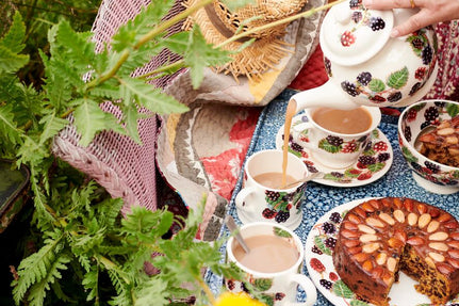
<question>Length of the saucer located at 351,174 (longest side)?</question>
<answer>Taking its longest dimension, the saucer located at 351,174 measures about 0.5 feet.</answer>
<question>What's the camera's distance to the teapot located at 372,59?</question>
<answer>The teapot located at 372,59 appears at a camera distance of 4.0 feet.</answer>
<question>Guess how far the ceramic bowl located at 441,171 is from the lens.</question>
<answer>The ceramic bowl located at 441,171 is at a depth of 4.5 feet.</answer>
